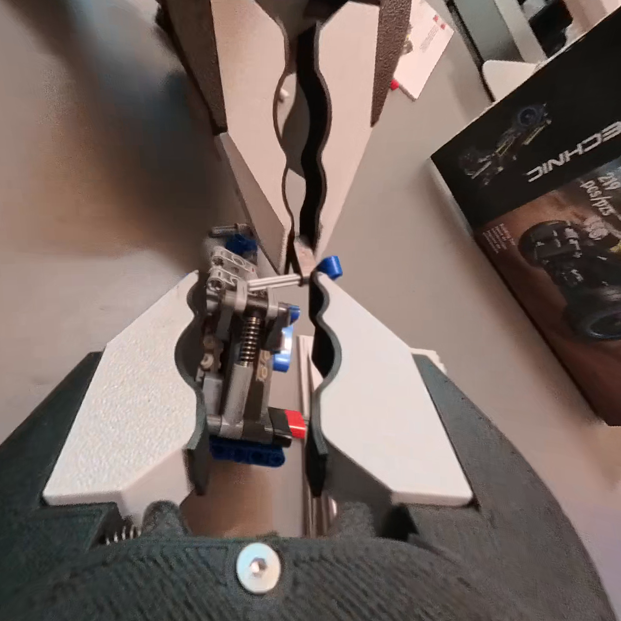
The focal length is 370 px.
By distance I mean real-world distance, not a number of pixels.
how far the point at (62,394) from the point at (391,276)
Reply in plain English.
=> The distance is about 0.217 m.
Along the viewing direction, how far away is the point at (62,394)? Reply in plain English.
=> Close to 0.073 m.
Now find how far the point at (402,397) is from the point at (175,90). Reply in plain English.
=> approx 0.215 m
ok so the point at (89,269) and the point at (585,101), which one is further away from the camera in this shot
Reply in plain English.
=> The point at (585,101) is farther.
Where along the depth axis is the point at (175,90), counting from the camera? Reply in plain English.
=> About 0.206 m.
